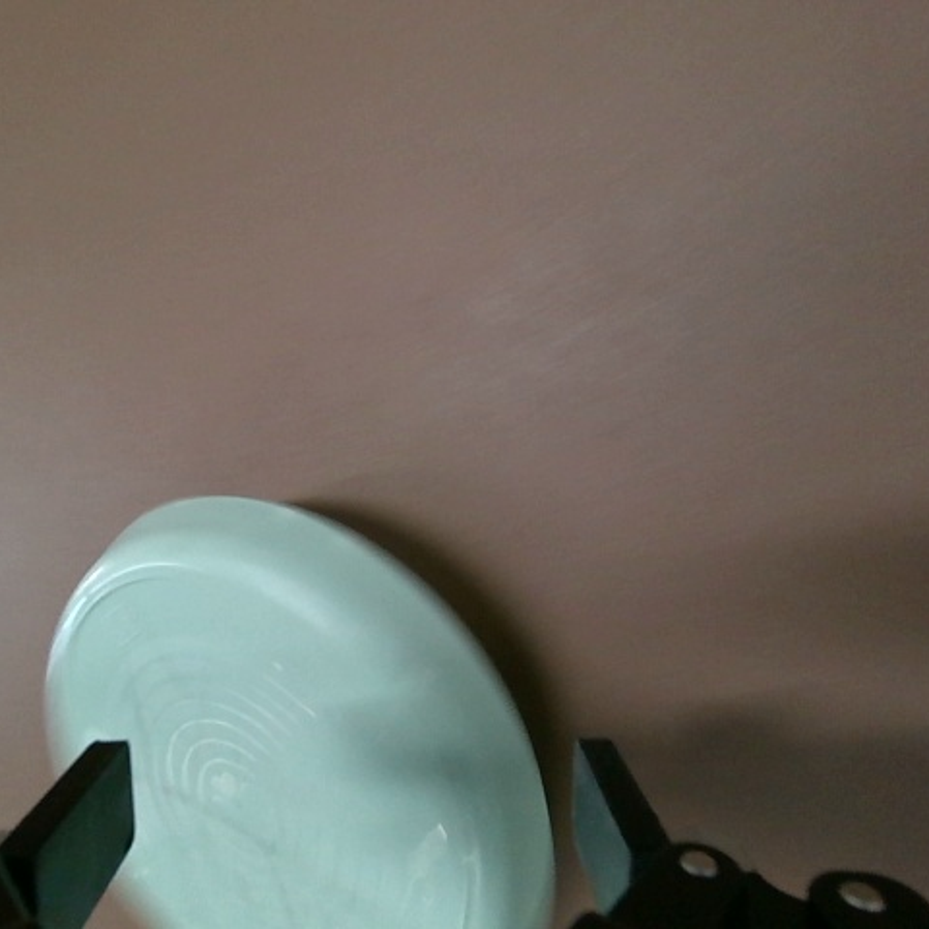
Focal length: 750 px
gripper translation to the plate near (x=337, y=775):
Left: 8 mm, down: 30 mm, forward: 50 mm.
